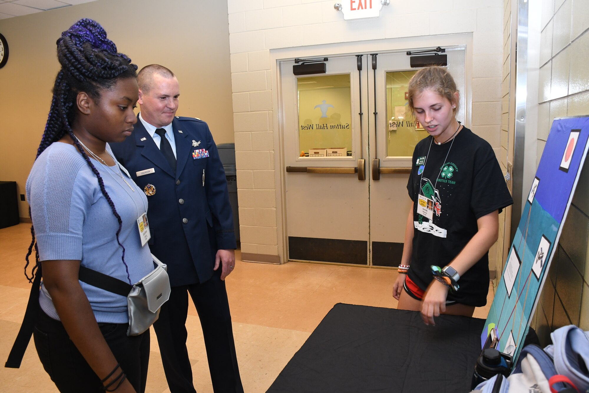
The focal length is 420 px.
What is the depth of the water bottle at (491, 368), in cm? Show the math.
Endpoints: (471, 389), (506, 356)
Real size ≈ 9.5 cm
Size in pixels = √((506 − 471)² + (389 − 356)²) = 48 px
Depth = focal length × real size ÷ size in pixels = 420 × 9.5 ÷ 48 = 83.1 cm
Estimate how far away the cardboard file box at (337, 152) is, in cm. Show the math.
Endpoints: (326, 152), (346, 152)
Real size ≈ 20.4 cm
Size in pixels = 346 − 326 = 20 px
Depth = focal length × real size ÷ size in pixels = 420 × 20.4 ÷ 20 = 428.4 cm
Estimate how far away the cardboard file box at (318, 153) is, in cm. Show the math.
Endpoints: (308, 152), (326, 152)
Real size ≈ 17.9 cm
Size in pixels = 326 − 308 = 18 px
Depth = focal length × real size ÷ size in pixels = 420 × 17.9 ÷ 18 = 417.7 cm
